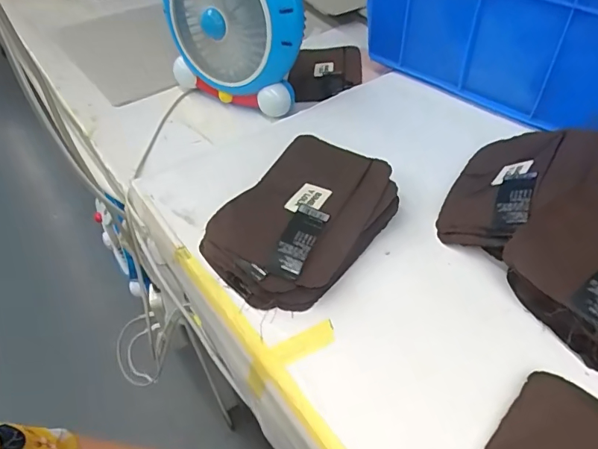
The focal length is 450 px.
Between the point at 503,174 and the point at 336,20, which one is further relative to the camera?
the point at 336,20

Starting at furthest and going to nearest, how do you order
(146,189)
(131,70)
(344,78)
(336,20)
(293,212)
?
(336,20) > (131,70) > (344,78) > (146,189) > (293,212)

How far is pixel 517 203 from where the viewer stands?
47.5cm

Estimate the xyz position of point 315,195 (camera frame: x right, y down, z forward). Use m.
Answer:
(0.019, -0.032, 0.500)

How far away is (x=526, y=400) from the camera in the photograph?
0.376 meters

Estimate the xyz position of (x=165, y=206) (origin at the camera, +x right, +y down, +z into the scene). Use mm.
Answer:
(-159, -21, 540)

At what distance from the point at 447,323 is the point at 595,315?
4.74 inches

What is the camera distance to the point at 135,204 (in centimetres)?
56.4

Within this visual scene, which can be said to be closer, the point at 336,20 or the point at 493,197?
the point at 493,197

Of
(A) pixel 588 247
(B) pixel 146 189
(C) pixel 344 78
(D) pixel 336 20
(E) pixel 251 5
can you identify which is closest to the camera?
(A) pixel 588 247

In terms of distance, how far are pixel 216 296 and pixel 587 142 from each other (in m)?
0.459

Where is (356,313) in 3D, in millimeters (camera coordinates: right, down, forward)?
(56, 87, 440)

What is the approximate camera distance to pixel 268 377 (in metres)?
0.405

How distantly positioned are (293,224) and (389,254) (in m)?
0.112

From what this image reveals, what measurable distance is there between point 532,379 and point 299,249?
0.237 meters

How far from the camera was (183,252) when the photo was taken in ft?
1.629

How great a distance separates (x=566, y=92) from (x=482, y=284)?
0.327 metres

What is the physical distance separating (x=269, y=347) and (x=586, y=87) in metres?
0.532

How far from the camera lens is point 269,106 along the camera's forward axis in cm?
72.0

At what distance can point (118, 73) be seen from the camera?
3.059 ft

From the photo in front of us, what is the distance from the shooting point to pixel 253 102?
717mm

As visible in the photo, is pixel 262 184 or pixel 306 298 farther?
pixel 262 184

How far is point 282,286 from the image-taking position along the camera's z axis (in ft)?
1.424
